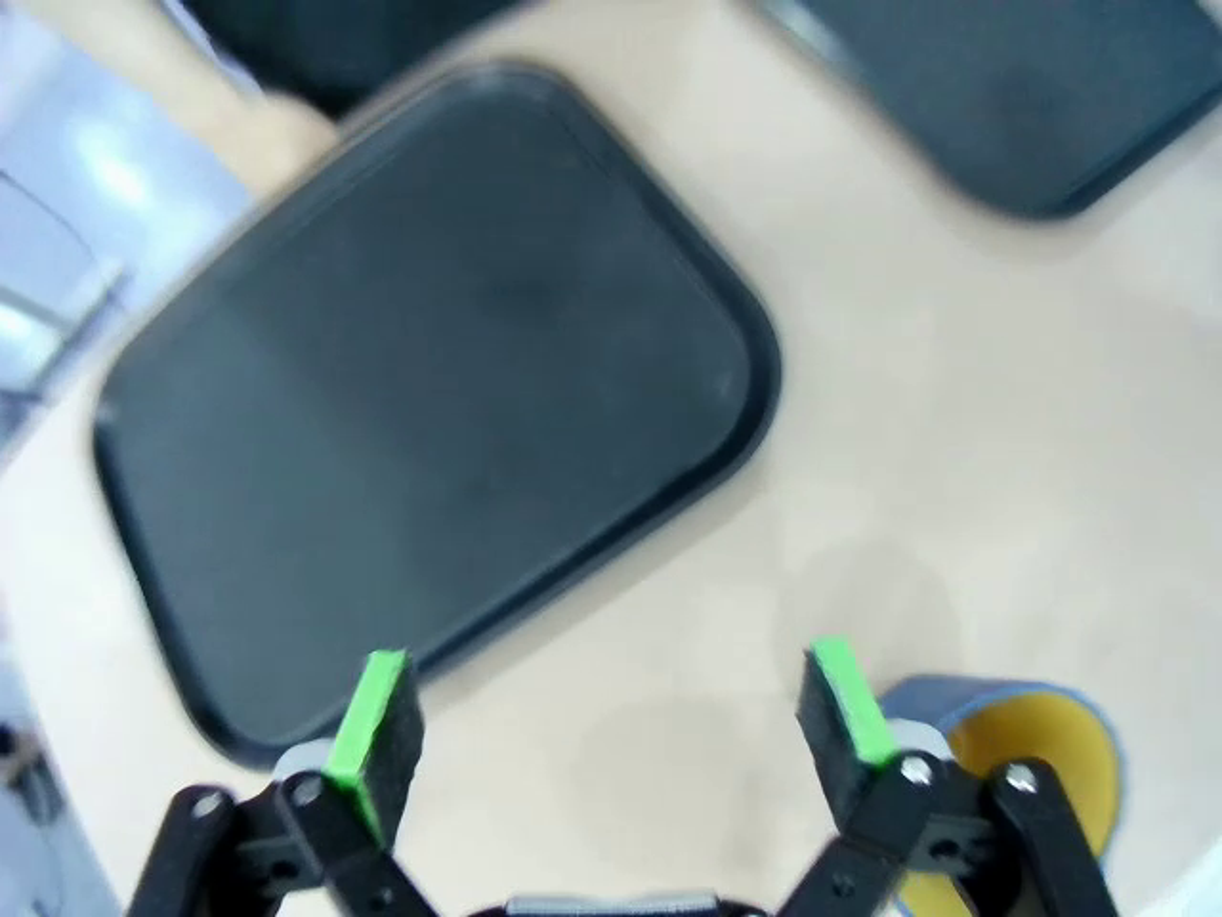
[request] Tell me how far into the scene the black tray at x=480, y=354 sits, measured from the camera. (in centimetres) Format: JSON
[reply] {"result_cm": 31.3}
